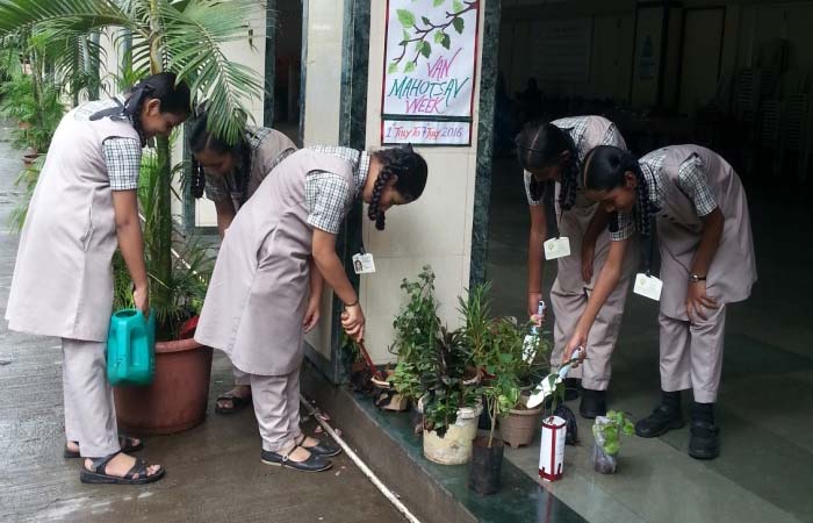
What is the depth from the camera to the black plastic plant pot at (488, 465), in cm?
331.1
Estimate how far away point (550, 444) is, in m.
3.47
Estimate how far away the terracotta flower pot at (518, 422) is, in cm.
380.7
